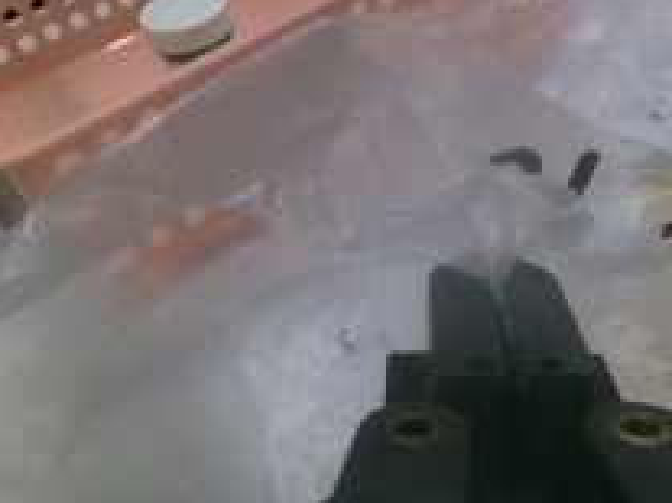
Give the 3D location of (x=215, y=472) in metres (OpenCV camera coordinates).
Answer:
(-0.037, 0.071, 0.230)

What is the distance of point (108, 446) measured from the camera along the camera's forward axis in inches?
9.66

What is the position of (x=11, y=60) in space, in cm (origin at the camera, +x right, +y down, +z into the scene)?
(-17.3, -10.3, 40.7)

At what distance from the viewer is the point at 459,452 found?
0.213 ft

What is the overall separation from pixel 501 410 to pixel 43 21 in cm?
40.1

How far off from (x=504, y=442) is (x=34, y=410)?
0.220 m

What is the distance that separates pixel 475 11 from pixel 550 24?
3.6 cm

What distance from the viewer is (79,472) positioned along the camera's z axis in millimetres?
242

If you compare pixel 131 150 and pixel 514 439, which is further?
pixel 131 150

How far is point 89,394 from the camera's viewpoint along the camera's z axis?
259mm

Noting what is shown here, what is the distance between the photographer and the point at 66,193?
0.243 metres

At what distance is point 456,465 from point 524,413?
0.057 feet

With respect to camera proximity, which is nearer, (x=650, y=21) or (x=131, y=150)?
(x=131, y=150)

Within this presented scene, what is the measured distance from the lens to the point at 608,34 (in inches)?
12.10

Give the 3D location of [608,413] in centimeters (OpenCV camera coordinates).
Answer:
(2.8, 1.7, 7.0)

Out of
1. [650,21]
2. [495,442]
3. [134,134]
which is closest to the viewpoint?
[495,442]

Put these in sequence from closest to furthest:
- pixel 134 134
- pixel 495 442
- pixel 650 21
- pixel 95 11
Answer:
pixel 495 442 → pixel 134 134 → pixel 650 21 → pixel 95 11

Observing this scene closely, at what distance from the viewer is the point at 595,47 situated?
0.306 meters

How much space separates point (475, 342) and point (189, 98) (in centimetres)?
18.0

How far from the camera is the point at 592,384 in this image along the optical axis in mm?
76

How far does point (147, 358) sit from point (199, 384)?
0.94 inches

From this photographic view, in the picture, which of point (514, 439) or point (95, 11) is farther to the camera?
point (95, 11)

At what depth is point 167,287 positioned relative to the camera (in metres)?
0.270
